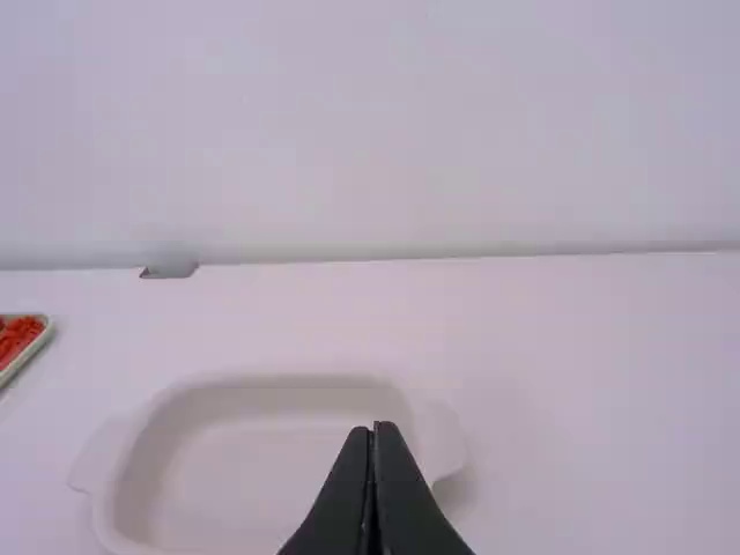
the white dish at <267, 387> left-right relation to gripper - left
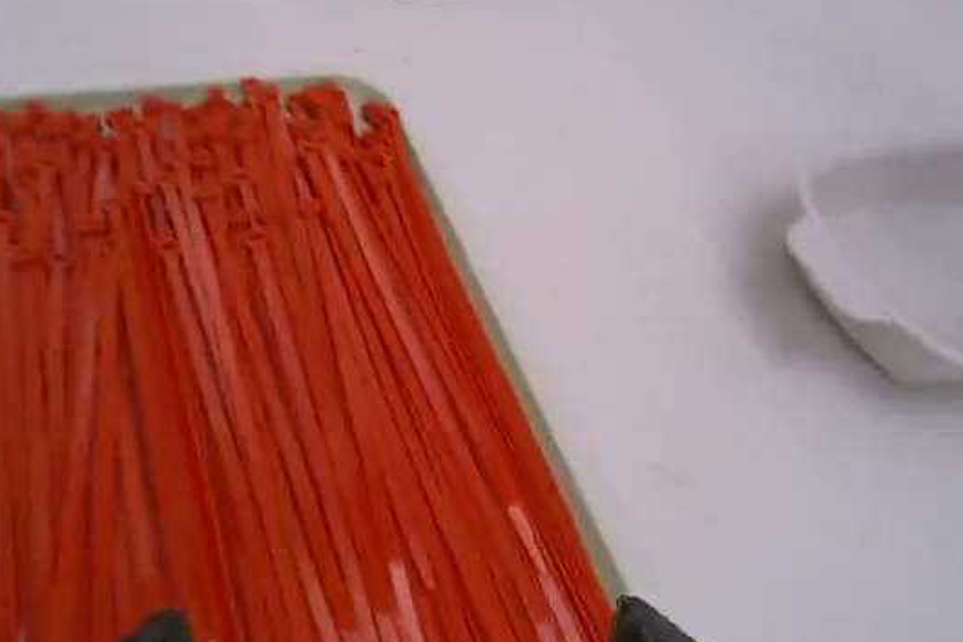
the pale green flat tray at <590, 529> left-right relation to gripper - right
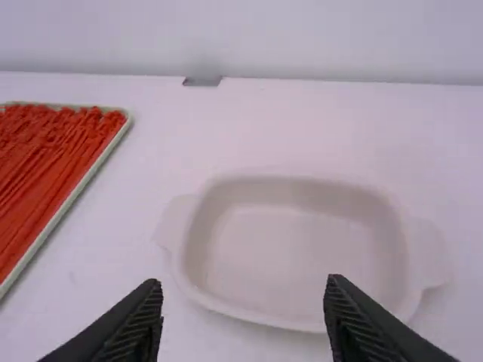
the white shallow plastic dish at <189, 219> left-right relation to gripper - left
